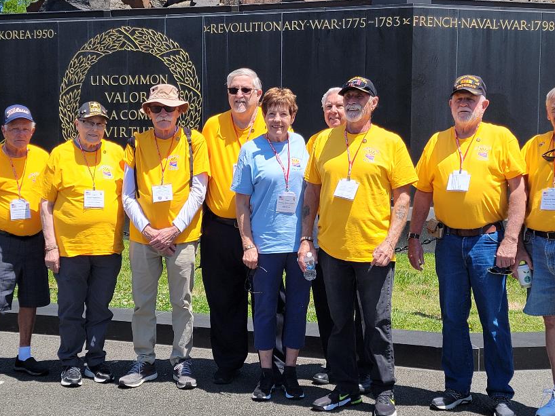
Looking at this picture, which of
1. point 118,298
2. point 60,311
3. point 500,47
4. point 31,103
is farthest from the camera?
point 31,103

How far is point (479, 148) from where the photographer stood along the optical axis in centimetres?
395

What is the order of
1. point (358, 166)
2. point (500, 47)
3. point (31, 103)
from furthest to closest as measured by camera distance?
point (31, 103)
point (500, 47)
point (358, 166)

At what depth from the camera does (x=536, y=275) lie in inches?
156

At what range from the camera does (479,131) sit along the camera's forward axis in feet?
13.1

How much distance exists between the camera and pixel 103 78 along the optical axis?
34.1ft

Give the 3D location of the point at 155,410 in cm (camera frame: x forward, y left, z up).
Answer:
(416, 69, -115)

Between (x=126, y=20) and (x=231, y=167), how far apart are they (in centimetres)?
640

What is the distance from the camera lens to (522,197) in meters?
3.90

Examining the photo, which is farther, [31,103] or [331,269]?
[31,103]

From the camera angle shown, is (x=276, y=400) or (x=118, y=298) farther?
(x=118, y=298)

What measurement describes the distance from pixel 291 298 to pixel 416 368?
119cm

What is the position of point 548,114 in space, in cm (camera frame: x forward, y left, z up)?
(397, -151, 52)

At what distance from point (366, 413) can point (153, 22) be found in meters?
7.49

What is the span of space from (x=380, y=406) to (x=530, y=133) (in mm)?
6157

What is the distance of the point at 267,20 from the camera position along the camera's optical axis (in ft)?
31.6

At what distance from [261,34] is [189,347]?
5946 millimetres

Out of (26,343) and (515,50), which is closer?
(26,343)

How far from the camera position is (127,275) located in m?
7.68

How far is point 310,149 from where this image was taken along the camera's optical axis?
183 inches

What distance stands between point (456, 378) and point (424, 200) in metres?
1.04

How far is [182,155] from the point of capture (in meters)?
4.54

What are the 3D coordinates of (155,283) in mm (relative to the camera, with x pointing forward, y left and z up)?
(4668, 783, -483)
